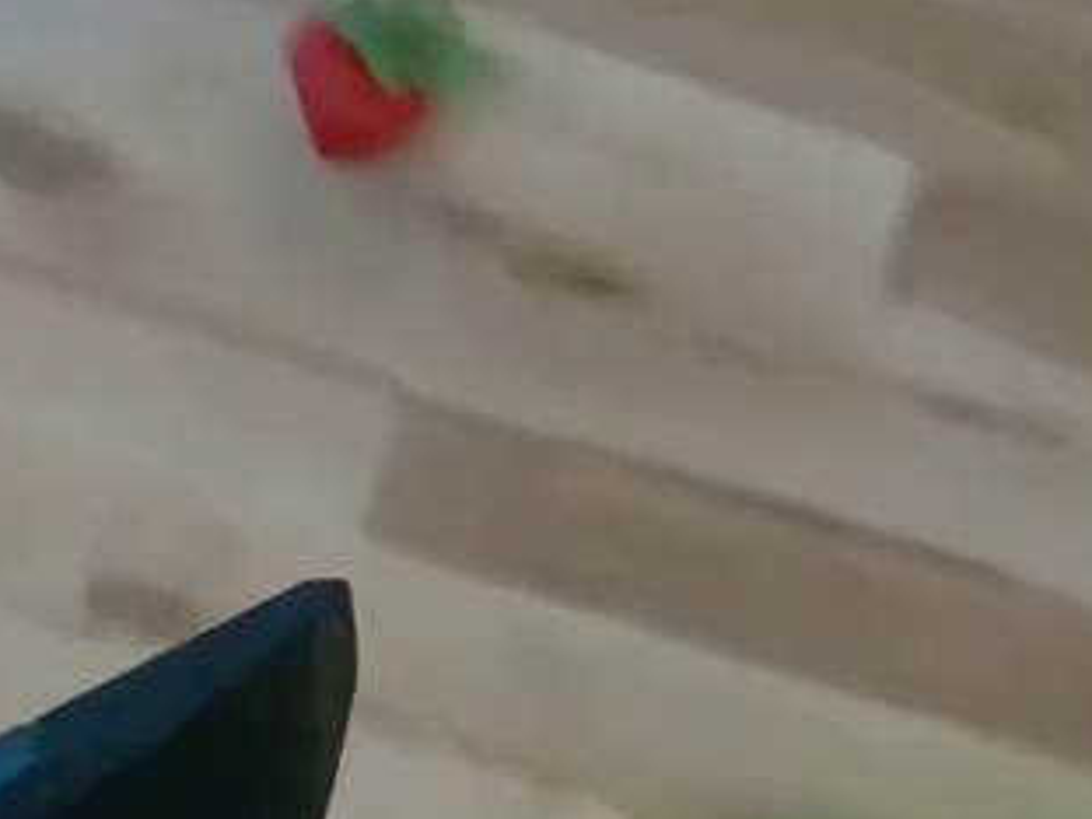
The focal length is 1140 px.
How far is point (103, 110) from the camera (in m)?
0.267
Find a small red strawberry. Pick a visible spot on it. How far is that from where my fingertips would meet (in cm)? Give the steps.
Where the fingertips would meet: at (754, 623), depth: about 10.9 cm
Small red strawberry: at (379, 54), depth: about 25.6 cm
Ahead = object depth - fingertip depth = 25.6 - 10.9 = 14.7 cm
Right of the fingertips: about -7.0 cm
Down from the fingertips: about -10.3 cm
Distance = sqrt(ahead^2 + right^2 + down^2) = sqrt(14.7^2 + (-7.0)^2 + (-10.3)^2) = 19.3 cm
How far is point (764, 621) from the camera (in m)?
0.283
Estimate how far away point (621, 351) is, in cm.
27.2
